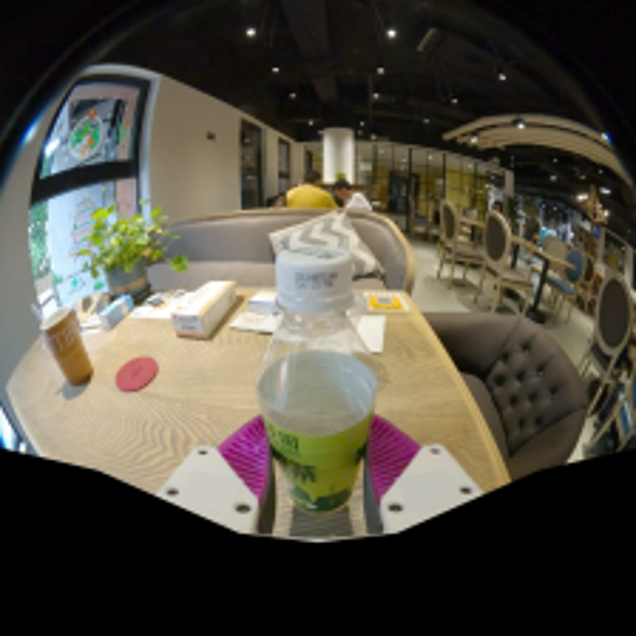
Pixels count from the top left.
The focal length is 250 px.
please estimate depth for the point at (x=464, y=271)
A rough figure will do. Maybe 287 cm.
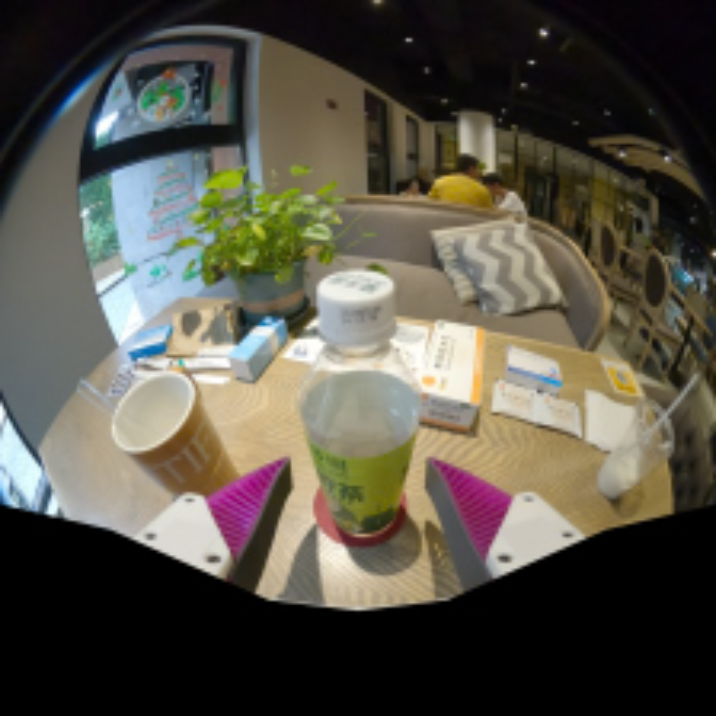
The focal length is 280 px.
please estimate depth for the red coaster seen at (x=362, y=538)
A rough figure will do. Maybe 21 cm.
